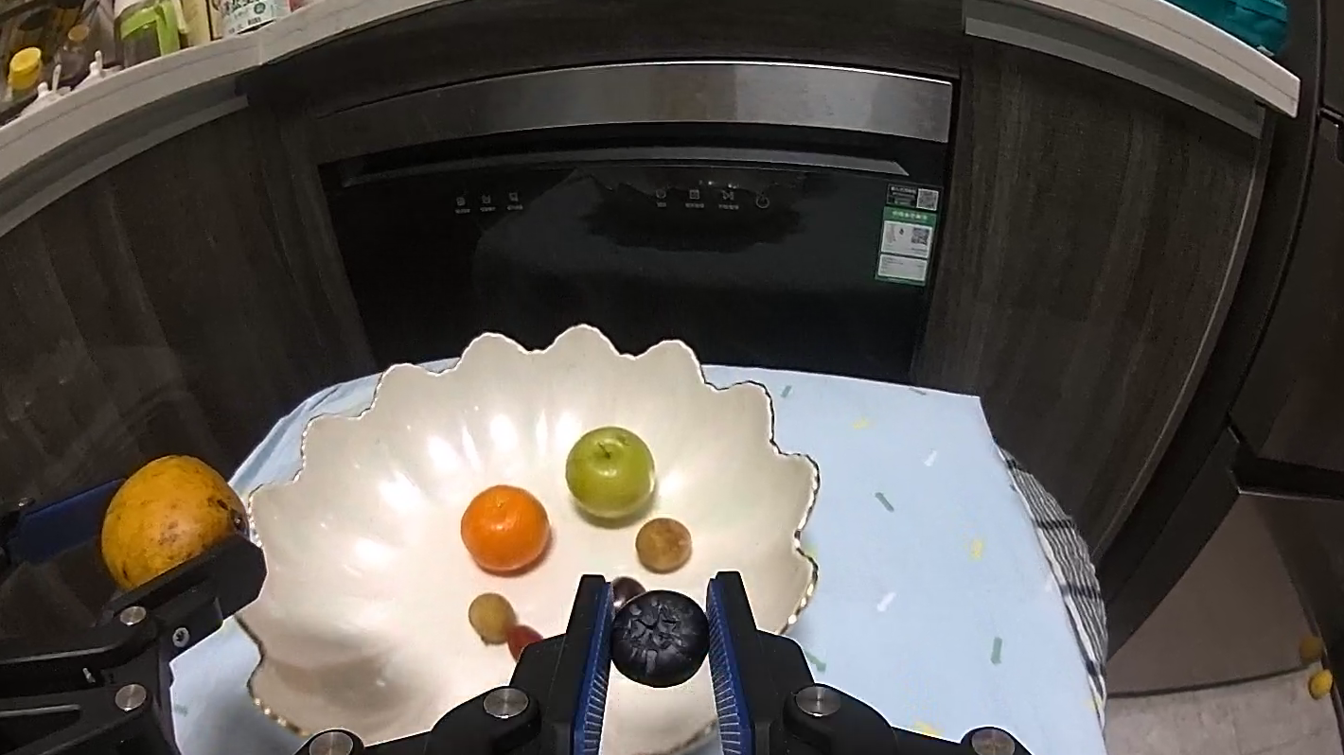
If you index the photo as a matrix with rows counted from the top, does the small dark round fruit seen at (657,629) sit in an earlier row than the green apple?
A) yes B) no
Answer:
B
If a flash went off at the camera, which object would its light reach first, the small dark round fruit seen at (657,629) or the large orange seen at (504,527)?
A) the small dark round fruit B) the large orange
Answer:
A
